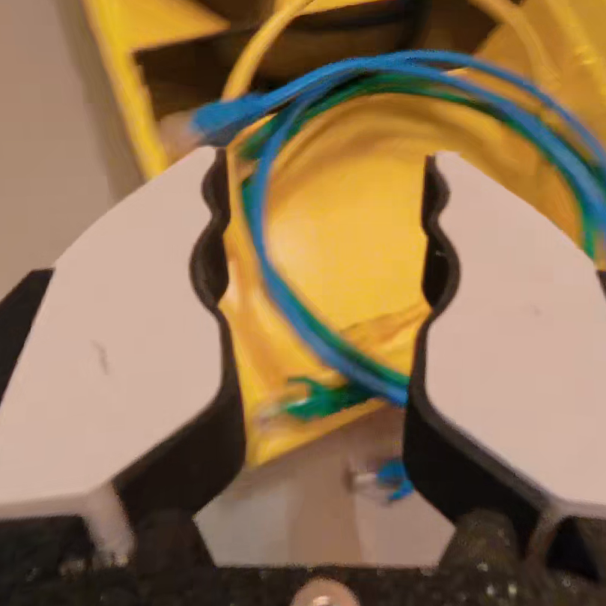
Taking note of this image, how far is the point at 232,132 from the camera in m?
0.216

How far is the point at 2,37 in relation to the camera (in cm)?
29.4

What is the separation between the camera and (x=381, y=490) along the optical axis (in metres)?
0.277

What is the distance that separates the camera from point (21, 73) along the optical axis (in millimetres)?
291

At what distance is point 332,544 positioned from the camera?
26.9 centimetres

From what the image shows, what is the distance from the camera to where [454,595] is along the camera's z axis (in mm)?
55
